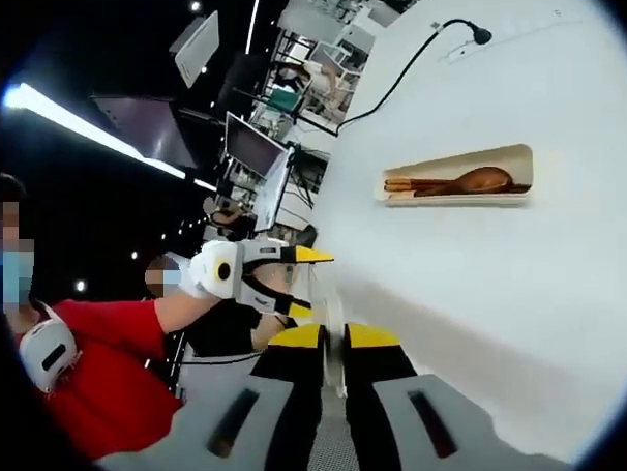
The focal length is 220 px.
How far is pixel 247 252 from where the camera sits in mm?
298

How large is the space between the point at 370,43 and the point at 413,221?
3.868m

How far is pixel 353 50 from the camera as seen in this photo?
271.2 cm

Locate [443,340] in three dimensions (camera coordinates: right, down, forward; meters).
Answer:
(0.126, 0.106, 0.171)

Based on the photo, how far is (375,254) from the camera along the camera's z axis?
0.323 meters

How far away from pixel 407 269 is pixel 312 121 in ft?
6.485

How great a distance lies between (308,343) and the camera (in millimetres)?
89

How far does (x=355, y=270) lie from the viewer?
0.358 meters

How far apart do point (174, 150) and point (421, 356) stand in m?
1.030

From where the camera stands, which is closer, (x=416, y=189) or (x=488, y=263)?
(x=488, y=263)

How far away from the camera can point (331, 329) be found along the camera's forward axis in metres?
0.107

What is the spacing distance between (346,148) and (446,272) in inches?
18.56

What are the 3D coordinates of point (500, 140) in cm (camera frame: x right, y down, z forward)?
(20.1, -10.2, 15.4)

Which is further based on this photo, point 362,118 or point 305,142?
point 305,142

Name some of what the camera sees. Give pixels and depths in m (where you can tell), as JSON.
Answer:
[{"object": "lid", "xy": [335, 307]}, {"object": "red sleeve", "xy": [128, 324]}, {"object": "wooden spoon", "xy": [473, 178], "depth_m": 0.173}]

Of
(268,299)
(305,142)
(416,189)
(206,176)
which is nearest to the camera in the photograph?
(416,189)

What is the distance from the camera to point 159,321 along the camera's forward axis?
0.397 meters

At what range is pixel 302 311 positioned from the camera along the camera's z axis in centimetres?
26.8
